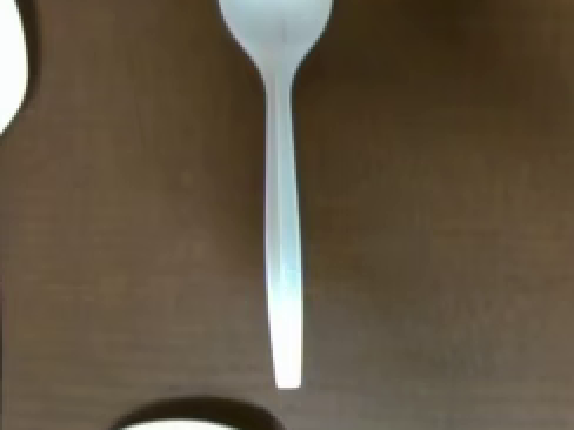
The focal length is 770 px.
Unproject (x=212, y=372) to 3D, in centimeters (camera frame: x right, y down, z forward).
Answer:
(-2.3, 5.2, 25.8)

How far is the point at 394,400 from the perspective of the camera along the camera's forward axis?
250mm

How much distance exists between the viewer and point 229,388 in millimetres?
256

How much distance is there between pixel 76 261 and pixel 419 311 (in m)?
0.113

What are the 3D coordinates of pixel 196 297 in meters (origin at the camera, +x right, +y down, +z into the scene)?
(-0.028, 0.027, 0.261)

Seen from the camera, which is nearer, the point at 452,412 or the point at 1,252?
the point at 452,412

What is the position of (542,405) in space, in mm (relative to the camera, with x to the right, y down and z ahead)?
(86, 64, 244)

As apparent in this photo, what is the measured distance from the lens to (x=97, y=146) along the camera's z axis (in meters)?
0.269

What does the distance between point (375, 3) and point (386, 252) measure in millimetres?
85

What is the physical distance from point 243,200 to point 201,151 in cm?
2.1

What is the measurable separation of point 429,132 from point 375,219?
3.5 centimetres

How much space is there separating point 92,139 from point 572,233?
163mm

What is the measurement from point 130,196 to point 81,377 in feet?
0.200

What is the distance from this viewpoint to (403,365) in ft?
0.824

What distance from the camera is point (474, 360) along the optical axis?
0.249 m

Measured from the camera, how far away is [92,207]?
0.267 m

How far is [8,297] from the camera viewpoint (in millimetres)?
267

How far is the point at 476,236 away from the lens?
25.3 centimetres

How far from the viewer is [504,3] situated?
260 millimetres
